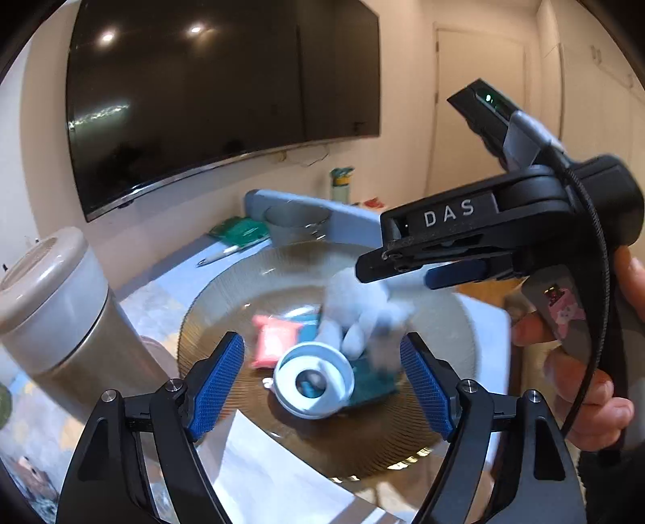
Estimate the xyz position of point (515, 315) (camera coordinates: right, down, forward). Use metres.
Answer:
(1.177, 0.277, 1.121)

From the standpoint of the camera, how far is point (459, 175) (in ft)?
6.231

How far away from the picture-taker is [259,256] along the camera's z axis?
30.1cm

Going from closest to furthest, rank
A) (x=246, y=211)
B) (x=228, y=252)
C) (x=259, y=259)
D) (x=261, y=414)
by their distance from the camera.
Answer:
1. (x=261, y=414)
2. (x=259, y=259)
3. (x=228, y=252)
4. (x=246, y=211)

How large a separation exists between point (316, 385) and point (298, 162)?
633 mm

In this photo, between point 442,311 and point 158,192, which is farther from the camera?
point 158,192

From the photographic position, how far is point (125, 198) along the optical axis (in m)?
0.246

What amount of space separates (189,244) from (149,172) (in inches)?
8.42

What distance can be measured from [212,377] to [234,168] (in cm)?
51.3

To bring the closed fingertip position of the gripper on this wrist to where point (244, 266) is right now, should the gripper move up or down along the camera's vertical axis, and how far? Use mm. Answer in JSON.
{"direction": "up", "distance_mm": 38}

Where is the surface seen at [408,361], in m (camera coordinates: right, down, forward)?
(0.040, 0.041, 0.101)

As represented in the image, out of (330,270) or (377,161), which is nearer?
(330,270)

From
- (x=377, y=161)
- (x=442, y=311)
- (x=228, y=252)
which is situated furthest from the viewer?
(x=377, y=161)

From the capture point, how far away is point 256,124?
392 mm

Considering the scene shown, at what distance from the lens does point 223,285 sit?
0.873ft

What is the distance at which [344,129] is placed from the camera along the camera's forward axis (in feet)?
2.092

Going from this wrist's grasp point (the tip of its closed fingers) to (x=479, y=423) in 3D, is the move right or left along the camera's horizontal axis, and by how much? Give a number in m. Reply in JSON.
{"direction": "right", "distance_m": 0.047}

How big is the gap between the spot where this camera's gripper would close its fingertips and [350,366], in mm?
78

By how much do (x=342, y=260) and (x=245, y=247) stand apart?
205 millimetres

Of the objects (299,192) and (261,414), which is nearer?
(261,414)

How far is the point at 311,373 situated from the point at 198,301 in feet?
0.450

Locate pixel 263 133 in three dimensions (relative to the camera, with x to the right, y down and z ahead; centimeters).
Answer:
(-10.7, -25.9, 41.2)

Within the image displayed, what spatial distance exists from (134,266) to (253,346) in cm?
31.2

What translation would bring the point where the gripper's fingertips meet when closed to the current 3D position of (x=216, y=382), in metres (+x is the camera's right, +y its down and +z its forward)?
(-0.039, 0.008, -0.049)

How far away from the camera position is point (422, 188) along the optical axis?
77.71 inches

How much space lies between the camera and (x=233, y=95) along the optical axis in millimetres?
324

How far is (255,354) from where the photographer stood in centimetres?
22.5
